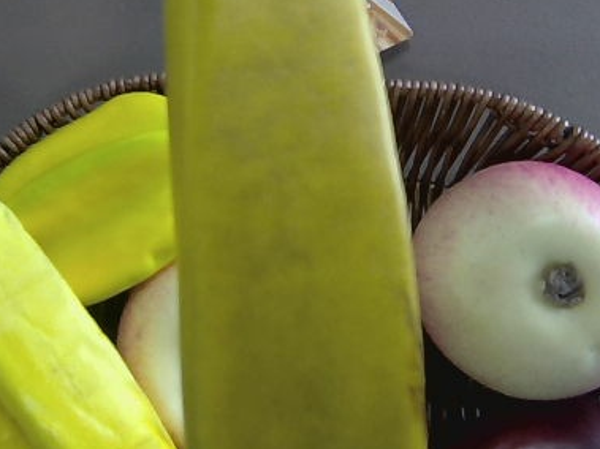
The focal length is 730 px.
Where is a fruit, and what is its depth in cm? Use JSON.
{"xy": [303, 364], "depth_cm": 8.2}
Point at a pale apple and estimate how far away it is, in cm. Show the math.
Location: (542, 283)
Edges: (526, 162), (552, 398)
Apparent size = √((552 - 526)² + (398 - 162)²) = 237 px
Actual size ≈ 7.9 cm
Distance = focal length · actual size / apparent size = 730 · 7.9 / 237 = 24.3 cm
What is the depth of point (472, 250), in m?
0.24
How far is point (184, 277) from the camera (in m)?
0.09
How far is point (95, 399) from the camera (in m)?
0.21
